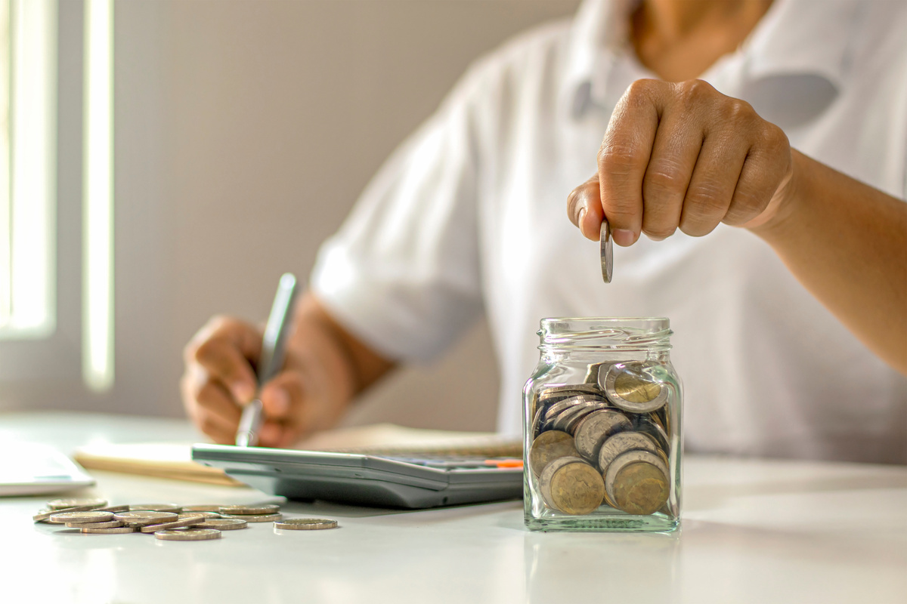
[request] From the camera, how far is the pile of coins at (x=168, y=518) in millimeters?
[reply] ~522mm.
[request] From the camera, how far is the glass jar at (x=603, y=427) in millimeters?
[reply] ~493mm.
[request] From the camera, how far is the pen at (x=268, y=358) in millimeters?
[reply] ~841mm.
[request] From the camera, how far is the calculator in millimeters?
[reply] ~529mm.
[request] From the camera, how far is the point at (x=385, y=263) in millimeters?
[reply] ~1049mm.
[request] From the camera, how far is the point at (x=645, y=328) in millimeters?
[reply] ~513mm.
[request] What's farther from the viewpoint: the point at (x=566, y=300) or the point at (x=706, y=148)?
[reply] The point at (x=566, y=300).
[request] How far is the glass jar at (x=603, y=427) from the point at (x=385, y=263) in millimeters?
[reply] ~573mm.
